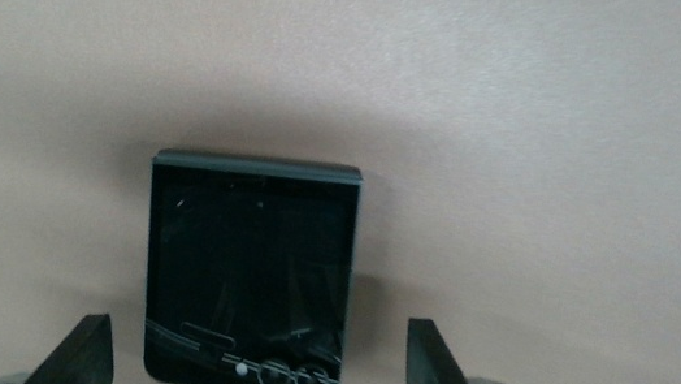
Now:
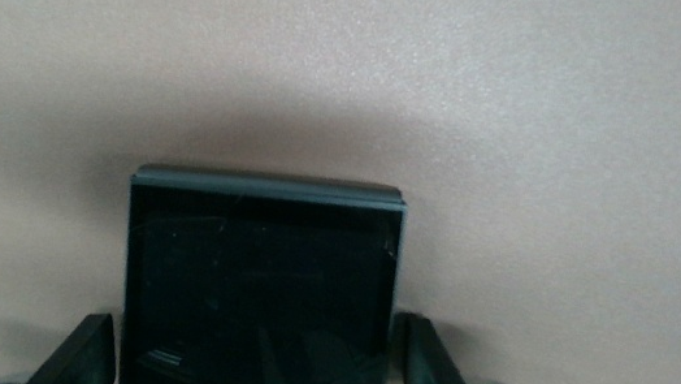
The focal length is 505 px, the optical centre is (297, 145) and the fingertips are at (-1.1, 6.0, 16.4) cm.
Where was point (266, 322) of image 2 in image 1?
[253, 271]
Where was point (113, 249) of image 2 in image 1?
[138, 217]
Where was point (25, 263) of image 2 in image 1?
[65, 229]
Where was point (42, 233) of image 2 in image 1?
[79, 204]
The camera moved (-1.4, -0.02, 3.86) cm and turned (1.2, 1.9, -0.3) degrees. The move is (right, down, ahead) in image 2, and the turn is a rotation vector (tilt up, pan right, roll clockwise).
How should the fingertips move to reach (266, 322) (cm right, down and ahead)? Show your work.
Same point in image 1: (253, 271)
Lens distortion: small
Corrected for the turn = (253, 271) rotated by (-1.2, -1.9, 0.3) degrees = (235, 282)
Parallax in y = 282 - 322 = -40 px
Pixels from centre = 282 - 145 = 137 px
Depth = (focal length * move down - pixels from centre * move ahead) / parallax = (505 * (-0.02) - 137 * 3.86) / (-40) = (-10.1 - 528.82) / (-40) = -538.92 / (-40) = 13.5 cm
Right of the camera = (x - centre x) * depth / focal length = (266 - 297) * 13.5 / 505 = -0.8 cm
Down from the camera = (y - centre y) * depth / focal length = (322 - 145) * 13.5 / 505 = 4.7 cm
Offset = (right, down, depth) - fingertips = (-0.8, 4.7, 13.5) - (-1.1, 6.0, 16.4) = (0.3, -1.3, -2.9) cm
If I closed now, would that point be between the fingertips? maybe
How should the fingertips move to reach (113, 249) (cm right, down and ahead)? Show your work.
Same point in image 1: (138, 217)
Lens distortion: small
Corrected for the turn = (138, 217) rotated by (-1.2, -1.9, 0.3) degrees = (118, 228)
Parallax in y = 228 - 249 = -21 px
Pixels from centre = 228 - 145 = 83 px
Depth = (focal length * move down - pixels from centre * move ahead) / parallax = (505 * (-0.02) - 83 * 3.86) / (-21) = (-10.1 - 320.38) / (-21) = -330.48 / (-21) = 15.7 cm
Right of the camera = (x - centre x) * depth / focal length = (113 - 297) * 15.7 / 505 = -5.7 cm
Down from the camera = (y - centre y) * depth / focal length = (249 - 145) * 15.7 / 505 = 3.2 cm
Offset = (right, down, depth) - fingertips = (-5.7, 3.2, 15.7) - (-1.1, 6.0, 16.4) = (-4.6, -2.8, -0.7) cm
If I closed now, would that point be between the fingertips? no
